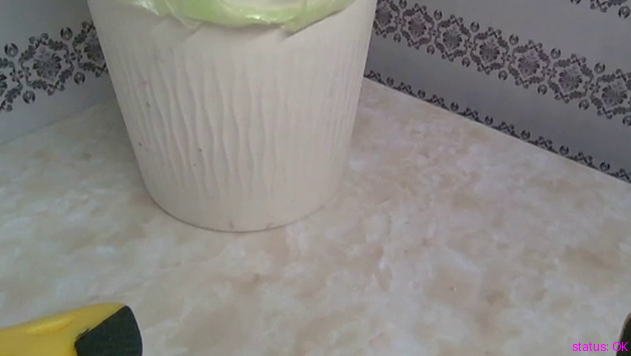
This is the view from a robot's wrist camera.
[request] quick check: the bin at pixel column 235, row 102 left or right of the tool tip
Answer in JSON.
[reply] {"estimate": "left"}
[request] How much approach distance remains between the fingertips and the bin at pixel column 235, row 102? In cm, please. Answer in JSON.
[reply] {"estimate_cm": 27.2}
